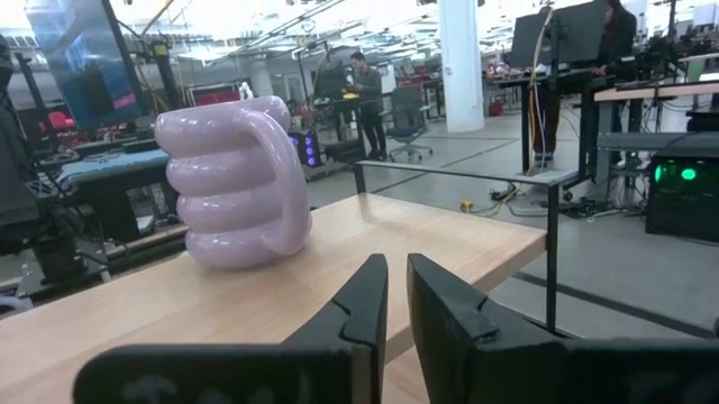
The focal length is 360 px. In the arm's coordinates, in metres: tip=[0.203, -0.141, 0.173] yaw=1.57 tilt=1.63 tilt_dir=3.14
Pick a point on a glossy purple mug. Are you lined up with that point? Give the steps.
Glossy purple mug: pixel (236, 175)
Going straight down, the gripper lands at: (405, 398)
Offset right in the image ≈ -0.086 m
Offset up in the image ≈ 0.116 m
Image right, in the arm's axes = (cos(yaw), sin(yaw)) = (cos(1.57), sin(1.57)) = (0.001, 1.000)
Image up, in the arm's axes = (-sin(yaw), cos(yaw)) = (-1.000, 0.001)
Move = offset right × image right + offset up × image up = -0.086 × (0.001, 1.000) + 0.116 × (-1.000, 0.001) = (-0.116, -0.086) m
New position = tip + move = (0.203, -0.141) + (-0.116, -0.086) = (0.087, -0.227) m
Distance to move = √((-0.116)² + (-0.086)²) = 0.144 m
Lined up (within 0.02 m)? 0.144 ≥ 0.02, so no
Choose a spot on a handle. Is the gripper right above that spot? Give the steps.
Handle: pixel (283, 240)
Going straight down, the gripper lands at: (405, 398)
Offset right in the image ≈ -0.057 m
Offset up in the image ≈ 0.090 m
Image right, in the arm's axes = (cos(yaw), sin(yaw)) = (cos(1.57), sin(1.57)) = (0.001, 1.000)
Image up, in the arm's axes = (-sin(yaw), cos(yaw)) = (-1.000, 0.001)
Move = offset right × image right + offset up × image up = -0.057 × (0.001, 1.000) + 0.090 × (-1.000, 0.001) = (-0.090, -0.057) m
New position = tip + move = (0.203, -0.141) + (-0.090, -0.057) = (0.113, -0.198) m
Distance to move = √((-0.090)² + (-0.057)²) = 0.107 m
Lined up (within 0.02 m)? 0.107 ≥ 0.02, so no
